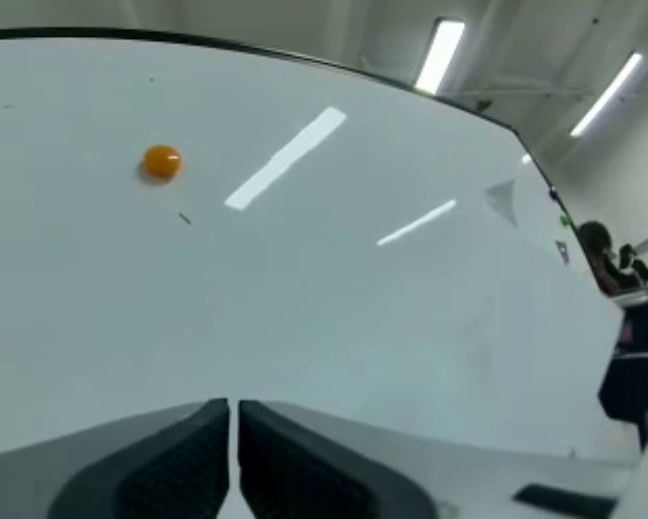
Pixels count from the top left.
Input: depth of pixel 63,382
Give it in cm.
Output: ~12.4 cm
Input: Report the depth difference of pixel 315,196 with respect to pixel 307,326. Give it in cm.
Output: ~5.9 cm
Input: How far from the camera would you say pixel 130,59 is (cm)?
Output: ~24.9 cm
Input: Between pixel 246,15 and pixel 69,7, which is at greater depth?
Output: Pixel 246,15
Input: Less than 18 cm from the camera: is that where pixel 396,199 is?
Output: No
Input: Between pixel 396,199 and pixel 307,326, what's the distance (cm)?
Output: ~18.0 cm
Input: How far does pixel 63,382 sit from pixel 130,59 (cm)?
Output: ~31.3 cm
